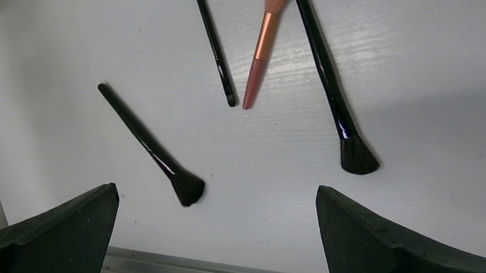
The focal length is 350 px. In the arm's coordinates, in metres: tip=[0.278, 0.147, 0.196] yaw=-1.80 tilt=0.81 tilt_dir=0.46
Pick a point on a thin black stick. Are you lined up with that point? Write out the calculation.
Thin black stick: at (204, 8)
Where the gripper would land if it went straight down: (341, 124)
Gap right in the picture ≈ -0.135 m
Gap up in the picture ≈ 0.096 m
Picture right, in the arm's axes = (cos(yaw), sin(yaw)) = (cos(-1.80), sin(-1.80)) = (-0.227, -0.974)
Picture up, in the arm's axes = (-sin(yaw), cos(yaw)) = (0.974, -0.227)
Move = gap right × picture right + gap up × picture up = -0.135 × (-0.227, -0.974) + 0.096 × (0.974, -0.227) = (0.124, 0.110) m
New position = tip + move = (0.278, 0.147) + (0.124, 0.110) = (0.402, 0.257) m
Distance to move = √(0.124² + 0.110²) = 0.166 m
Lined up (within 0.02 m)? 0.166 ≥ 0.02, so no
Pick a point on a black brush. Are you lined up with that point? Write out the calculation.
Black brush: at (188, 185)
Where the gripper would land if it went straight down: (341, 124)
Gap right in the picture ≈ -0.162 m
Gap up in the picture ≈ -0.087 m
Picture right, in the arm's axes = (cos(yaw), sin(yaw)) = (cos(-1.80), sin(-1.80)) = (-0.227, -0.974)
Picture up, in the arm's axes = (-sin(yaw), cos(yaw)) = (0.974, -0.227)
Move = gap right × picture right + gap up × picture up = -0.162 × (-0.227, -0.974) + (-0.087) × (0.974, -0.227) = (-0.048, 0.178) m
New position = tip + move = (0.278, 0.147) + (-0.048, 0.178) = (0.230, 0.325) m
Distance to move = √((-0.048)² + 0.178²) = 0.184 m
Lined up (within 0.02 m)? 0.184 ≥ 0.02, so no
